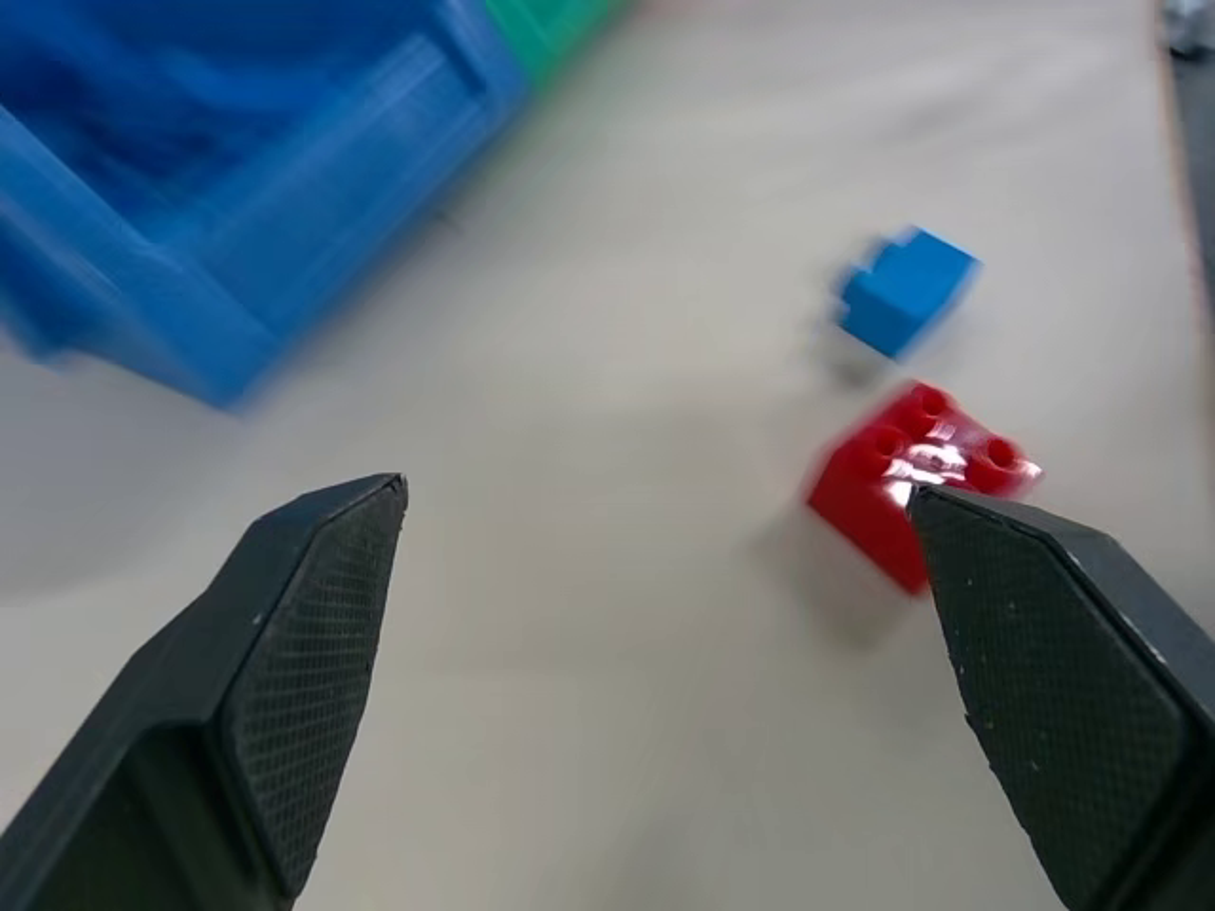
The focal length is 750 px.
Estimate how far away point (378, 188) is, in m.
0.171
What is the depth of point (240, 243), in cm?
14.4
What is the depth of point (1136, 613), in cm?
6.5
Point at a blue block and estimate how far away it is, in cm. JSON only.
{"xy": [917, 274], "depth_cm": 19.0}
